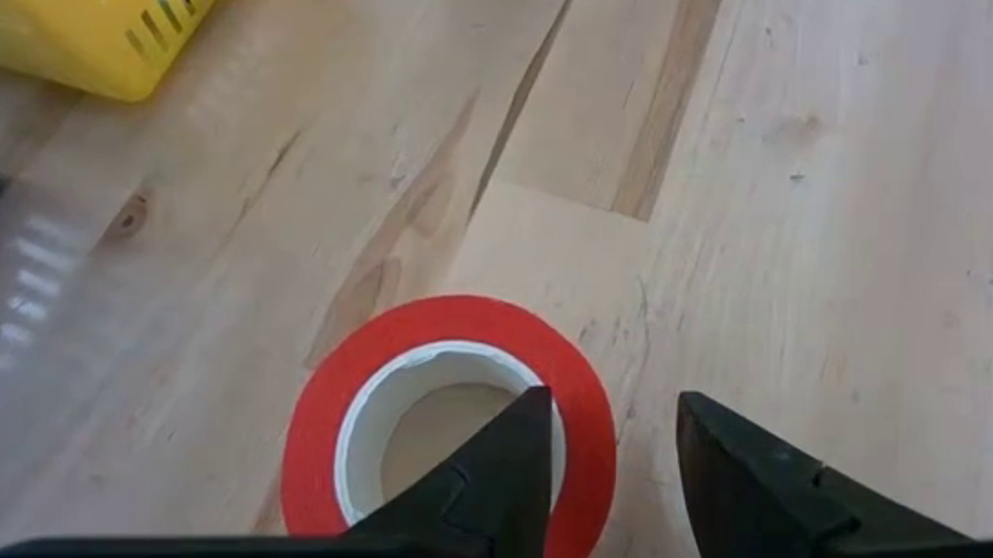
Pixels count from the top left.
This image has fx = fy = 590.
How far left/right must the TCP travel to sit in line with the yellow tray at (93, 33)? 0.122 meters left
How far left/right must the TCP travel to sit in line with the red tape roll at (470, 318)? 0.028 meters left
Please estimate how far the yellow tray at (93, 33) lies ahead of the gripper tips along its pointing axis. 0.057 meters
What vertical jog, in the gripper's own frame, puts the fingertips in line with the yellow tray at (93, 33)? 0.070 meters up
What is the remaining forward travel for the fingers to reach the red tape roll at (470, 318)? 0.013 meters
